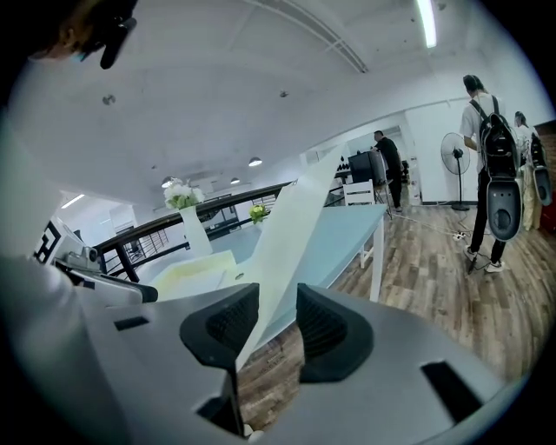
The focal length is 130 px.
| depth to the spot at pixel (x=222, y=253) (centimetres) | 39 |
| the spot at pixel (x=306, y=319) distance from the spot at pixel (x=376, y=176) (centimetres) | 213 |
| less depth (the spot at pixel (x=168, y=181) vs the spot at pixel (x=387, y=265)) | spot at pixel (x=387, y=265) |
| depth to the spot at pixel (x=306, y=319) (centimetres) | 9 |
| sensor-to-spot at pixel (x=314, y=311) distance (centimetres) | 8 |
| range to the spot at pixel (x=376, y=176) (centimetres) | 155 |
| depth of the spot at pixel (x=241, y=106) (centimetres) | 268 |
